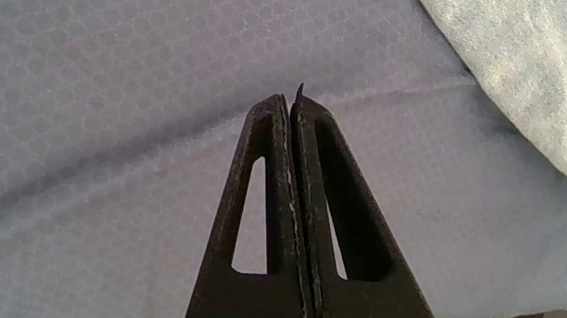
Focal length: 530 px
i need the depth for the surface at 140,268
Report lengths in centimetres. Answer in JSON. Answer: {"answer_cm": 25.8}
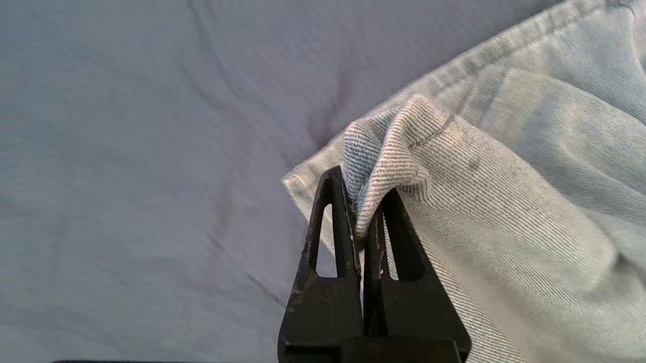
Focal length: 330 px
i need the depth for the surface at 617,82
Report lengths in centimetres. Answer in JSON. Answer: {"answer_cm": 19.0}
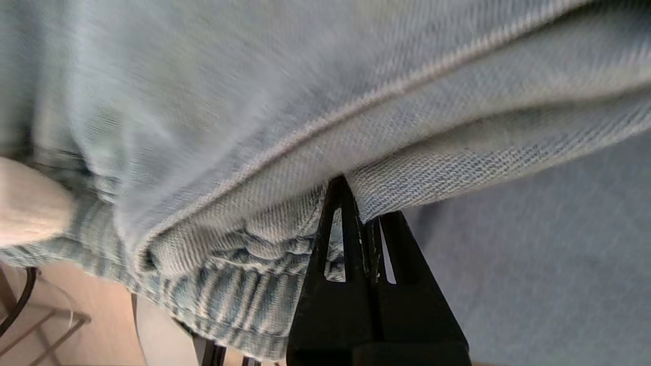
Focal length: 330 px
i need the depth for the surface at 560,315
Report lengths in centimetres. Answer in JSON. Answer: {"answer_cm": 15.6}
